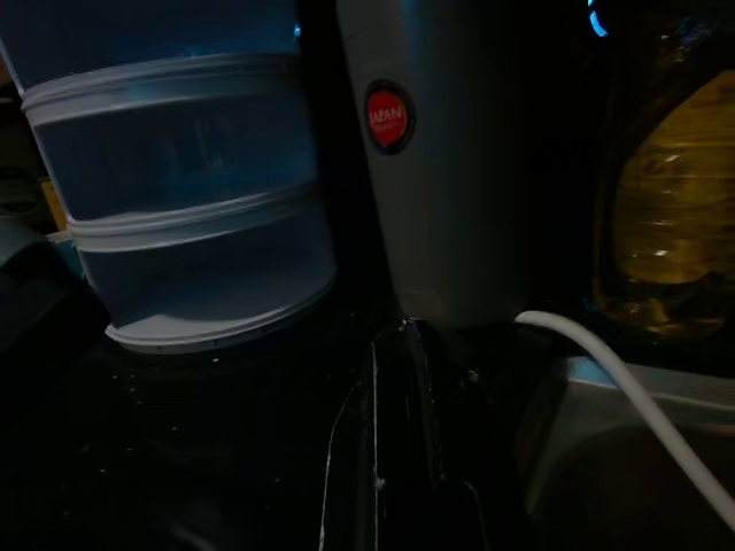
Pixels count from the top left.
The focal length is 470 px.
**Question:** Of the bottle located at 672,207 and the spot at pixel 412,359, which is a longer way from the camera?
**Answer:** the bottle located at 672,207

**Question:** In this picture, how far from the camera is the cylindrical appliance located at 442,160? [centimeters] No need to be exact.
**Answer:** 30 cm

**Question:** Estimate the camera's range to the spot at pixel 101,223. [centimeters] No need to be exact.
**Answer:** 35 cm

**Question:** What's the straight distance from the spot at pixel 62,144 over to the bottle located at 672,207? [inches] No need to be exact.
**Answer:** 17 in

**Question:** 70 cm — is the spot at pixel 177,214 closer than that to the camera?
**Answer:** yes

